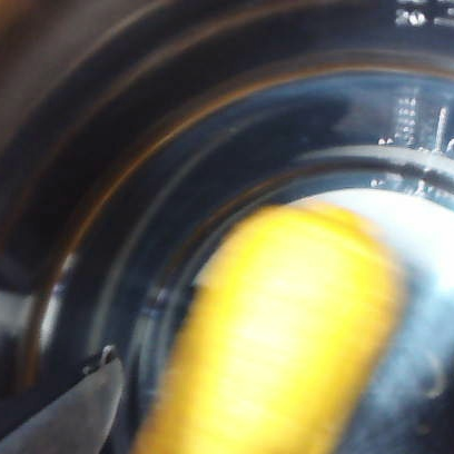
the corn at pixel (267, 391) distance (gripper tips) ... 21 mm
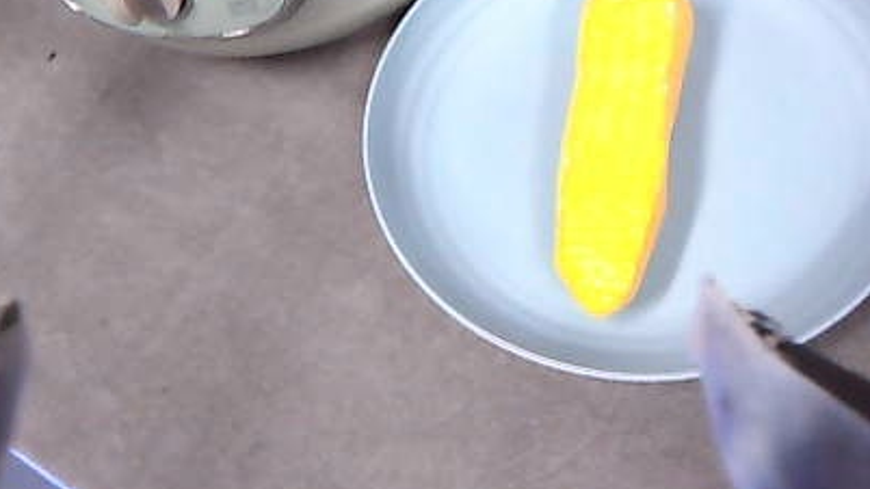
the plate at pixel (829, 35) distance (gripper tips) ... 296 mm
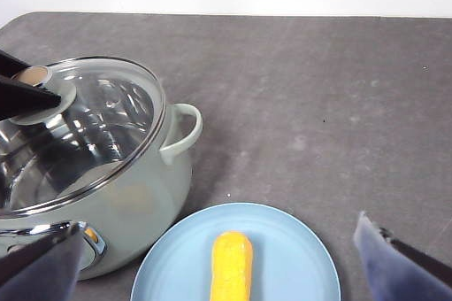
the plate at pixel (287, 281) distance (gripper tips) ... 290 mm
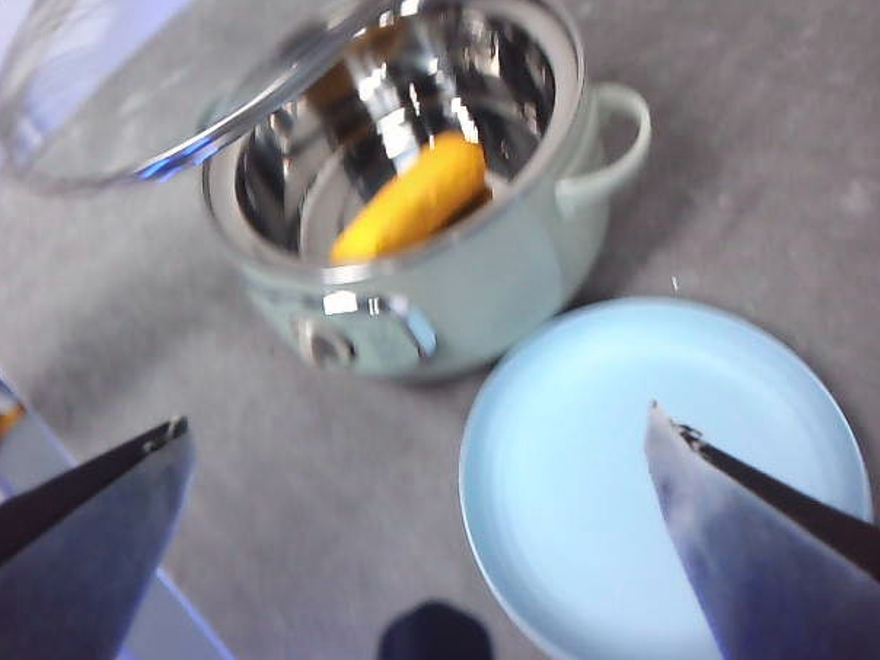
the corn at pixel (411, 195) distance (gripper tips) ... 299 mm
